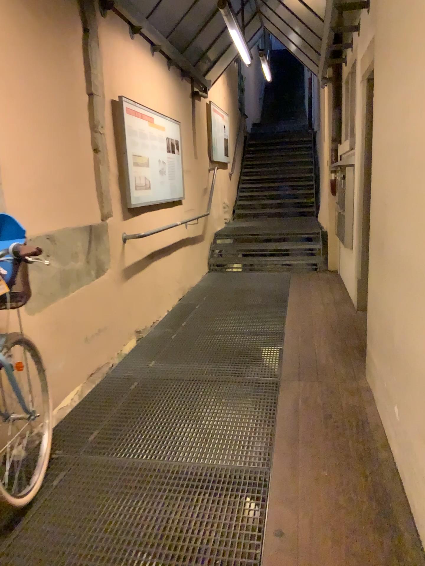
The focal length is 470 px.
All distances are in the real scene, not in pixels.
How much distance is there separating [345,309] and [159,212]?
2094 millimetres

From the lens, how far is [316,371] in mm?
3184

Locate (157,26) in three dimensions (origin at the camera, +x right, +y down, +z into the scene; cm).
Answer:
(-51, -233, 436)

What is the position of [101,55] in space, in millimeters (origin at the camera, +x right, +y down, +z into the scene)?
(-837, -1691, 3584)

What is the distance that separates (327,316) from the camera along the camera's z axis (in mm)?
4406

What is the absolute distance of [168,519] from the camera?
72.2 inches

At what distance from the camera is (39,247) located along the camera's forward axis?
2.38 meters

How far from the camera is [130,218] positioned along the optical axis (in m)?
4.11

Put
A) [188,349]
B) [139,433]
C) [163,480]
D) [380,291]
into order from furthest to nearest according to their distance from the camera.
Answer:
[188,349] > [139,433] > [380,291] > [163,480]

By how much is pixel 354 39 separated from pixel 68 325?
3239mm

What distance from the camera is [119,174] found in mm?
3898

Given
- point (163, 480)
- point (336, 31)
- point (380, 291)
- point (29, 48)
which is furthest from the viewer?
point (336, 31)

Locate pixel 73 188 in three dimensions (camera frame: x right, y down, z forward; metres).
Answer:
(-0.95, -0.61, 3.21)

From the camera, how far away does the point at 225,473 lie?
2.12 m

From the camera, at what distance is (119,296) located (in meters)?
3.87

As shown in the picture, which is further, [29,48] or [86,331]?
[86,331]

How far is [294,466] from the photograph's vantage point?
213 cm

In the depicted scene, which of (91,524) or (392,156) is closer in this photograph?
(91,524)

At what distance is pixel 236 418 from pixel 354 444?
0.65 metres

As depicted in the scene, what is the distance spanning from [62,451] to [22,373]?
1.81ft

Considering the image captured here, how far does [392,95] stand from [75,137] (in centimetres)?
212

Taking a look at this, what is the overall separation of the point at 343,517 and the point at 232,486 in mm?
472

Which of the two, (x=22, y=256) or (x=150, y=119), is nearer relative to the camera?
(x=22, y=256)
